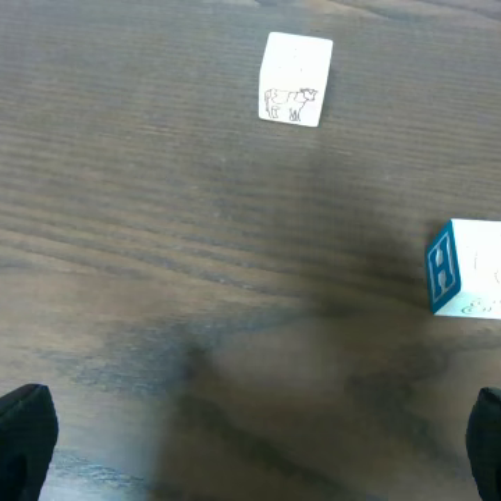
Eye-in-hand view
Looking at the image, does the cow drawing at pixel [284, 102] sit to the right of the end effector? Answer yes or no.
yes
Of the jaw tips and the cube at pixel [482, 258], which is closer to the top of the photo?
The cube at pixel [482, 258] is closer to the top edge than the jaw tips.
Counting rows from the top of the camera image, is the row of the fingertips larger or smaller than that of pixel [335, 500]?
The row number is smaller for the fingertips.
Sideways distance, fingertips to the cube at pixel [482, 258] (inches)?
Best guess: 3.3 inches right.
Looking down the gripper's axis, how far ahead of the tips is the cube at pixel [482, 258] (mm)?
77 millimeters along the approach axis.
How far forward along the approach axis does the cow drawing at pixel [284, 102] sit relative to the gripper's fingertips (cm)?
That'd be 15.4 centimeters.
